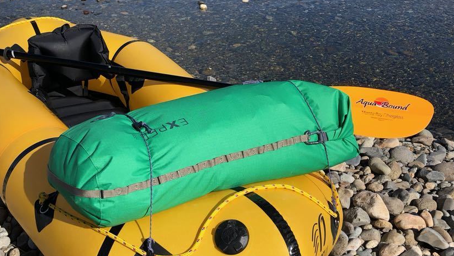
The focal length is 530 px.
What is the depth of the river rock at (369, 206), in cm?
343.0
